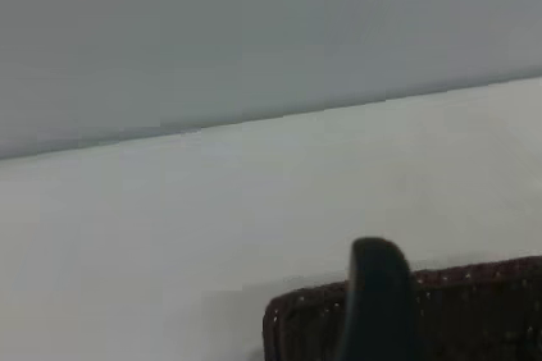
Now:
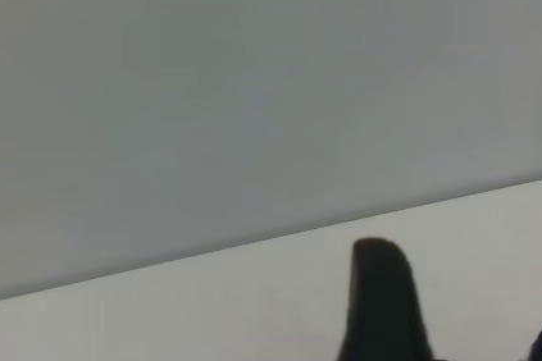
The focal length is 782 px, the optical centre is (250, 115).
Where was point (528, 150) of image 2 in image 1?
out of view
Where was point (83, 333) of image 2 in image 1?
[200, 186]
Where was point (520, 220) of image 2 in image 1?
out of view
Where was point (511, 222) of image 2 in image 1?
out of view
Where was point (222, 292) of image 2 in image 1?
[344, 156]
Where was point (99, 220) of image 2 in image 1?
[220, 73]
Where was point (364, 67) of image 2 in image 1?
out of view
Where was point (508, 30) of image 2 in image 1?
out of view
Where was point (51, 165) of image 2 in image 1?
[174, 14]
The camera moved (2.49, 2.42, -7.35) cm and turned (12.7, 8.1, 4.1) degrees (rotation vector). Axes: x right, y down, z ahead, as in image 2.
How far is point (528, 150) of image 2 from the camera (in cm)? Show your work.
Match in image 1: out of view, so can't triangulate
Depth by eye ≈ 101.6 cm
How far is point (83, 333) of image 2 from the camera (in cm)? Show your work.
Match in image 1: (200, 186)
Lens distortion: small
With the camera's turn undone = (200, 186) rotated by (-12.7, -8.1, -4.1) degrees = (94, 379)
Shift in y = 379 − 333 = 46 px
Pixels from centre = 379 − 115 = 264 px
Depth = (focal length × move down − pixels from centre × move ahead) ÷ shift = (782 × 2.42 − 264 × (-7.35)) ÷ 46 = (1892.44 − (-1940.4)) ÷ 46 = 3832.84 ÷ 46 = 83.3 cm
